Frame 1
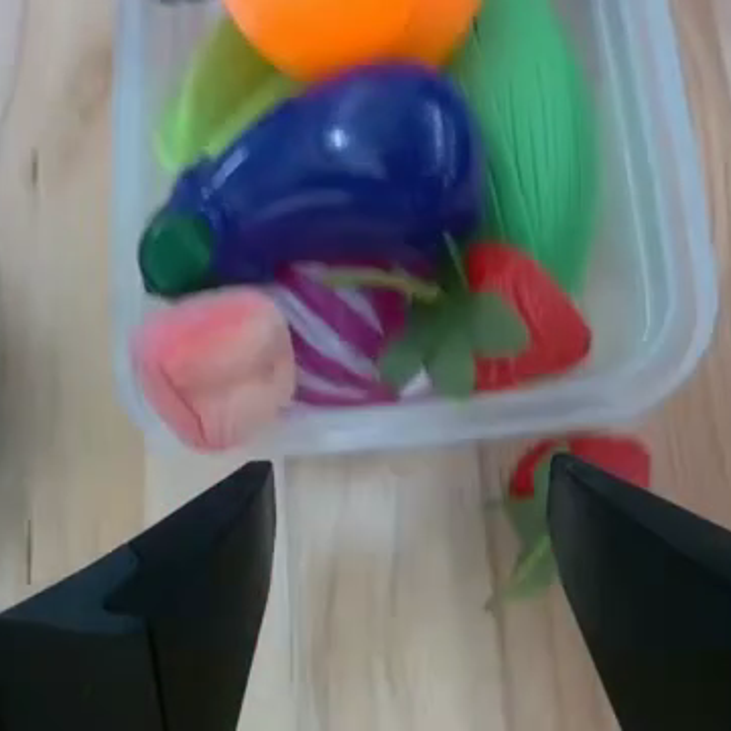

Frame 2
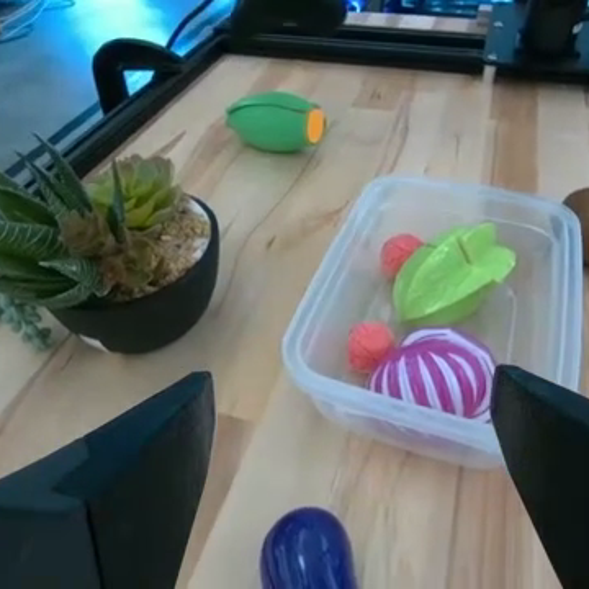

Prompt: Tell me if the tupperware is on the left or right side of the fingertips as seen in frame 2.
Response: Right.

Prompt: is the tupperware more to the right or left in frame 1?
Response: Right.

